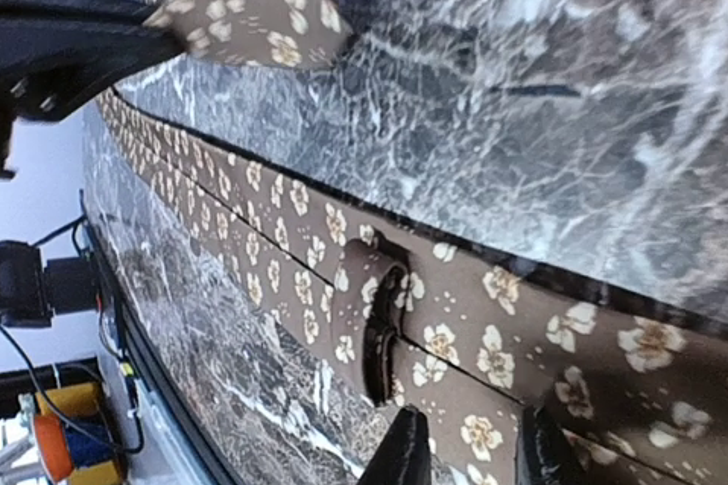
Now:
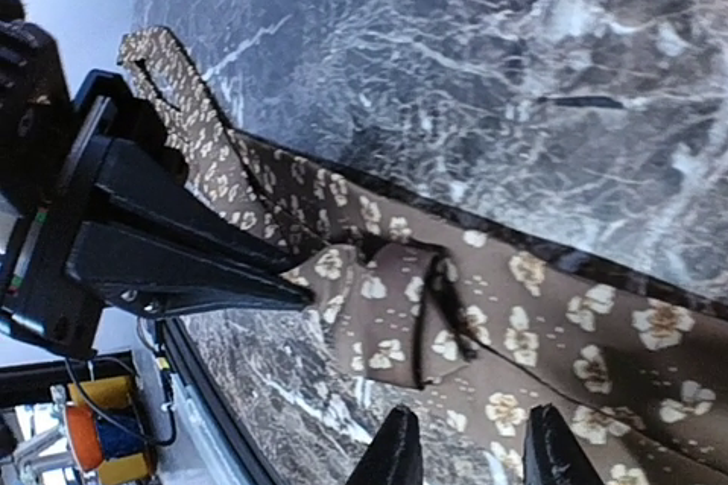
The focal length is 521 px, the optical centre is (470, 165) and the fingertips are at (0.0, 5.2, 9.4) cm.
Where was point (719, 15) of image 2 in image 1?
out of view
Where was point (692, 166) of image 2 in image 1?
[656, 157]
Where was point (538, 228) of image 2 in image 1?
[493, 226]
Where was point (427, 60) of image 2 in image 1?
[376, 50]
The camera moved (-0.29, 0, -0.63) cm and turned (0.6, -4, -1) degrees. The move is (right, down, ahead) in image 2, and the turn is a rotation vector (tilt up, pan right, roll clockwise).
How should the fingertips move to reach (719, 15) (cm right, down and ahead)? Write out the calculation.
Match in image 1: out of view, so can't triangulate
Estimated depth ≈ 8.3 cm
Right of the camera ≈ 4.4 cm
Down from the camera ≈ -2.7 cm
Offset = (right, down, depth) - fingertips = (4.4, -2.7, 8.3) - (0.0, 5.2, 9.4) = (4.4, -7.9, -1.1) cm
Would the fingertips close on that exact spot? no
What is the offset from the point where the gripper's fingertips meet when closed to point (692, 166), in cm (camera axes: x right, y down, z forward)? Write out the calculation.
Match in image 1: (656, 157)
Lens distortion: small
With the camera's turn undone = (656, 157) rotated by (-0.6, 4, 1) degrees = (698, 166)
Shift in x = 698 - 692 = 6 px, too small to triangulate
Estimated depth ≈ 8.8 cm
Right of the camera ≈ 4.0 cm
Down from the camera ≈ 0.0 cm
Offset = (right, down, depth) - fingertips = (4.0, 0.0, 8.8) - (0.0, 5.2, 9.4) = (4.0, -5.2, -0.6) cm
Would the fingertips close on that exact spot? no
